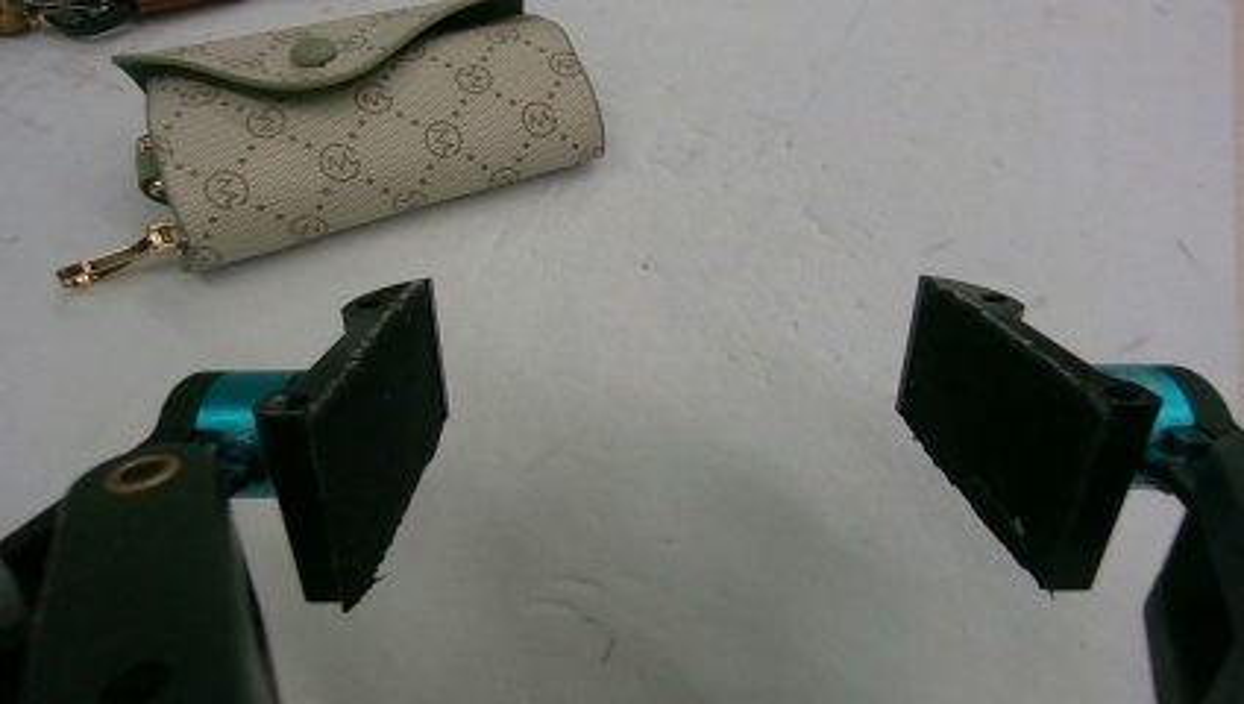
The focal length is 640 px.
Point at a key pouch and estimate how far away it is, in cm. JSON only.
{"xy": [335, 124], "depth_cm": 14.5}
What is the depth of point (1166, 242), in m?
0.167
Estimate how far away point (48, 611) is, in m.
0.048
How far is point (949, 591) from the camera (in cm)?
11.6
